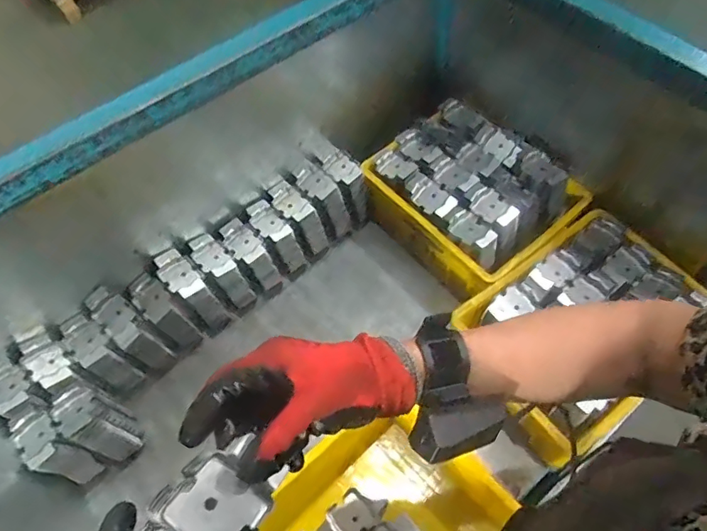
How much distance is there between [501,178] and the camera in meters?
0.851

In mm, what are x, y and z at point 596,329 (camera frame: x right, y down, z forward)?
(187, 50, 368)

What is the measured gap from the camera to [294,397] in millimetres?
324

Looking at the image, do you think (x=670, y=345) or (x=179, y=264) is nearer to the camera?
(x=670, y=345)

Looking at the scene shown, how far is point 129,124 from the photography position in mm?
656

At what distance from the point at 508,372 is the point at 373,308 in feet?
1.749

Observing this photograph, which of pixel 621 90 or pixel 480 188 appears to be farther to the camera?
pixel 480 188

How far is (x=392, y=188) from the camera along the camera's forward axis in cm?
87.5

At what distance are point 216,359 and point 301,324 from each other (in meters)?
0.156

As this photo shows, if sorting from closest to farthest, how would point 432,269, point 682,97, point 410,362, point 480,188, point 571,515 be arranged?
point 571,515
point 410,362
point 682,97
point 480,188
point 432,269

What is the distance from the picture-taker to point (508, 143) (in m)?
0.884

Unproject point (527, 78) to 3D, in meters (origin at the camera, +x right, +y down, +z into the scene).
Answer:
(0.301, -0.321, 0.850)

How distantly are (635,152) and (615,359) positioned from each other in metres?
0.491

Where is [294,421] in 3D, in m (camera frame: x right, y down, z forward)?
(-0.037, 0.099, 0.318)

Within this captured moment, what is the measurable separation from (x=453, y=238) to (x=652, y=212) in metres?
0.326

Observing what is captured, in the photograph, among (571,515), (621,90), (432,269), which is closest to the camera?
(571,515)

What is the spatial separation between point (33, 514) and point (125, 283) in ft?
1.128

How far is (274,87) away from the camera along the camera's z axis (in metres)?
0.903

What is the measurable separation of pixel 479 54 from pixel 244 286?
58.0cm

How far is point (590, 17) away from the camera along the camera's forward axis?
64.3 centimetres

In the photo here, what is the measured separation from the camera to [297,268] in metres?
0.944

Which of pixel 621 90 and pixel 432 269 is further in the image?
pixel 432 269

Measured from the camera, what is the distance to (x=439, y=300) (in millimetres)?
877
